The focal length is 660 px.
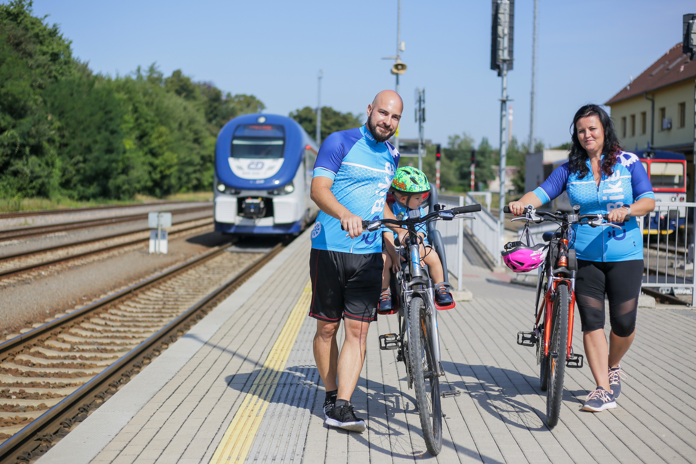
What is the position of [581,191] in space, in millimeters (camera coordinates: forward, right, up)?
(4413, 1578, 277)

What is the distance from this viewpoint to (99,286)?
11.0m

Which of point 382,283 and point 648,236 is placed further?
point 648,236

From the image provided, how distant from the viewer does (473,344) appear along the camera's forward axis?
20.9 ft

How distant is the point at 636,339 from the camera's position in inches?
255

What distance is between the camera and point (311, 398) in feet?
15.4

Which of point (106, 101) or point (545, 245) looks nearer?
point (545, 245)

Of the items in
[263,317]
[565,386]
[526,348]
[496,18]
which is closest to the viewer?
[565,386]

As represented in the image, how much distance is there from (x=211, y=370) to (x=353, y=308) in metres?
1.99

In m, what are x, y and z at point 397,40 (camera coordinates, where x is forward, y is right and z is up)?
(25.84, 1.96, 7.55)

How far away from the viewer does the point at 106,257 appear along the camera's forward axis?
1454cm

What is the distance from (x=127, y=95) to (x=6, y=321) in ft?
149

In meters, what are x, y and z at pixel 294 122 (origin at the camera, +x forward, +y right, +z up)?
(19.14, -1.57, 3.20)

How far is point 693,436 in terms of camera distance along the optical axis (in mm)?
3856

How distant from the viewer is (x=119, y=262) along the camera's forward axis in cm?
1400

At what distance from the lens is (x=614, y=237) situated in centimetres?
427

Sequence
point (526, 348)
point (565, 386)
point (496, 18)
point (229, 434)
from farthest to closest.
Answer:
point (496, 18)
point (526, 348)
point (565, 386)
point (229, 434)

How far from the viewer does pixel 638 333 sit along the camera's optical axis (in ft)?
22.2

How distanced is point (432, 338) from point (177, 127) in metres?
57.5

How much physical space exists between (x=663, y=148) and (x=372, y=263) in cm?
3454

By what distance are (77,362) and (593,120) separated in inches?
200

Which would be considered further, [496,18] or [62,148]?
[62,148]

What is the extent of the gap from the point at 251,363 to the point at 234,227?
12.5 meters
